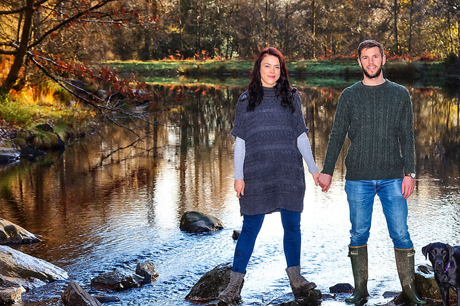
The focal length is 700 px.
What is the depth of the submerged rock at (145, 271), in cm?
665.6
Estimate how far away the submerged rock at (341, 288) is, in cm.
621.9
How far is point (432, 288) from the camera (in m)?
5.980
